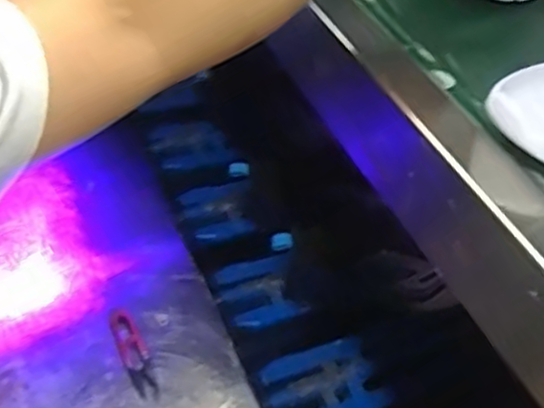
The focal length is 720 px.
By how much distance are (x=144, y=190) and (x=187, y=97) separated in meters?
0.21

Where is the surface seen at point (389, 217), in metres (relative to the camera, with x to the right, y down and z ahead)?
(0.137, 0.015, 0.832)

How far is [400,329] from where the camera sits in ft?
2.70

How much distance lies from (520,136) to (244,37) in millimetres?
166

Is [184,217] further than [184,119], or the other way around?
[184,119]

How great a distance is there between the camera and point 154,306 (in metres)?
0.78

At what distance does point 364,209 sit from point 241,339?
7.95 inches

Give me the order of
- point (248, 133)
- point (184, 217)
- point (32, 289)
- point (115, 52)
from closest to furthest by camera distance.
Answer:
point (115, 52), point (32, 289), point (184, 217), point (248, 133)

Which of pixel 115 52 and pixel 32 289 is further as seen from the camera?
pixel 32 289

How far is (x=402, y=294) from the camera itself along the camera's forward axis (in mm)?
824

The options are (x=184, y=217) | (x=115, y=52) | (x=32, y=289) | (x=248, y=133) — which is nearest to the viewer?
(x=115, y=52)

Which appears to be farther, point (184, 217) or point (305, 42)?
point (305, 42)

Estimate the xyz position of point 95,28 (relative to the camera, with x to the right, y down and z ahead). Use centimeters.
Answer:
(-8.6, -8.7, 36.0)

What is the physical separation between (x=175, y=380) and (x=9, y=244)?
0.25m

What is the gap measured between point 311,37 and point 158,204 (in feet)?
1.09

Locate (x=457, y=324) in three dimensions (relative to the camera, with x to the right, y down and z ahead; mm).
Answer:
(213, 138, 820)

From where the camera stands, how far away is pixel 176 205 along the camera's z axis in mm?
932

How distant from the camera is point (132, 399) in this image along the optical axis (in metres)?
0.71

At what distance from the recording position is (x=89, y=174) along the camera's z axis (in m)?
0.91

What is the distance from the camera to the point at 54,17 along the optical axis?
35.4cm

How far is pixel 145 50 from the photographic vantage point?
0.38 meters

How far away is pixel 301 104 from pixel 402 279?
31.2 cm

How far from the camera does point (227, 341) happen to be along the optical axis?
0.76 metres
